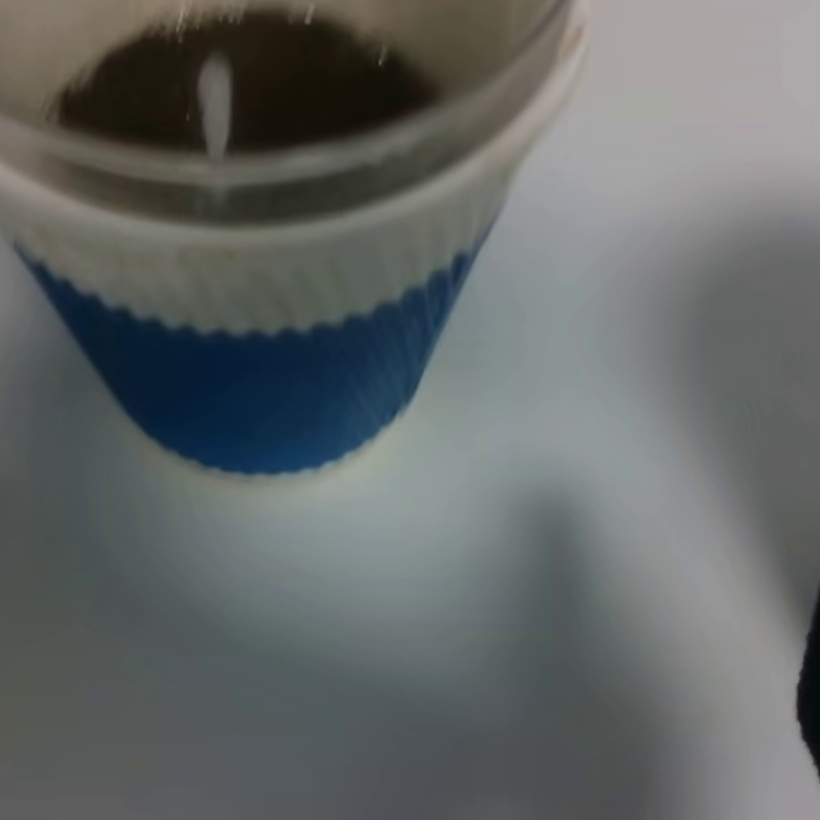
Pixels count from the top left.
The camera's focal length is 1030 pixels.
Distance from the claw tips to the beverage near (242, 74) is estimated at 9.5 cm.
